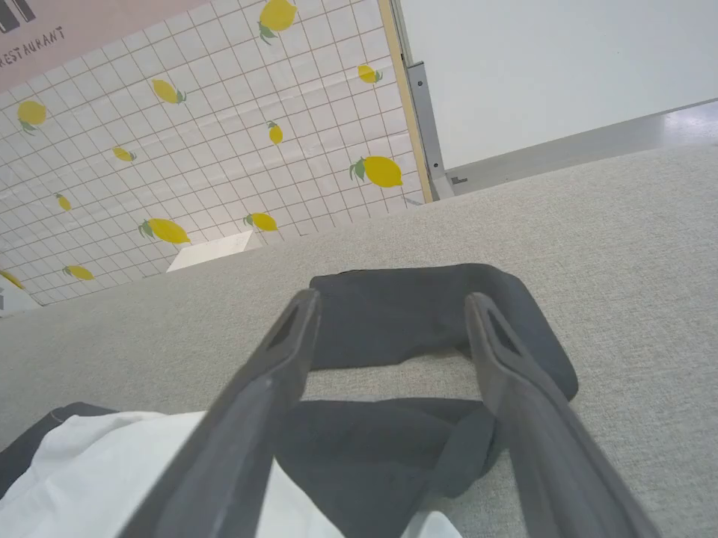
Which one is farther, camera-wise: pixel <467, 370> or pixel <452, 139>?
Pixel <452, 139>
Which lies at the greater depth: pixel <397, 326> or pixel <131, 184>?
Pixel <131, 184>
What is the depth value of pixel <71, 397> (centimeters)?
Around 30.3 centimeters
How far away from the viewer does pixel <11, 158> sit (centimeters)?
Around 83.4 centimeters
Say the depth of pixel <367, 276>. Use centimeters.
Around 28.8 centimeters
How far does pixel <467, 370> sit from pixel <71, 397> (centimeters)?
Around 31.3 centimeters
